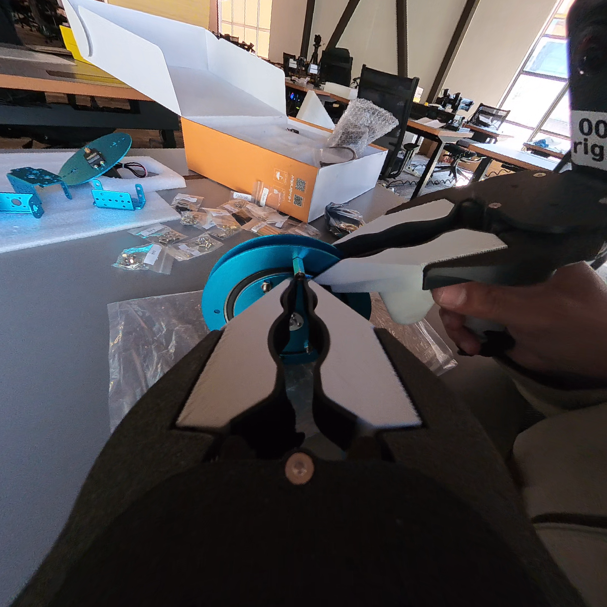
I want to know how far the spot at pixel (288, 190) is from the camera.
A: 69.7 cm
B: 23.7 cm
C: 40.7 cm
C
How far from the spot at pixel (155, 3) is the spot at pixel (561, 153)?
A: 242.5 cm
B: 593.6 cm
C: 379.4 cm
C
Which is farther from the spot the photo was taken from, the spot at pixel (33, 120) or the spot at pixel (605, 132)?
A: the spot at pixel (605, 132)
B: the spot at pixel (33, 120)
B
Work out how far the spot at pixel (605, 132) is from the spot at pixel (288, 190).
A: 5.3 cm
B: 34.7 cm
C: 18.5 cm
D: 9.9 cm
B
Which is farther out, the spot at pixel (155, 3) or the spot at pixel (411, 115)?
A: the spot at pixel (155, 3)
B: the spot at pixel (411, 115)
B
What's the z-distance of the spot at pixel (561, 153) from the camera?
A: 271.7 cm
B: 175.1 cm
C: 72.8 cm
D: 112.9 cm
A
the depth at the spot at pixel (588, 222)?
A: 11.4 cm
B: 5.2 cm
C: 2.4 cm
A
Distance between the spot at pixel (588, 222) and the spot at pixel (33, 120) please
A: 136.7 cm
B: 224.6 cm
A
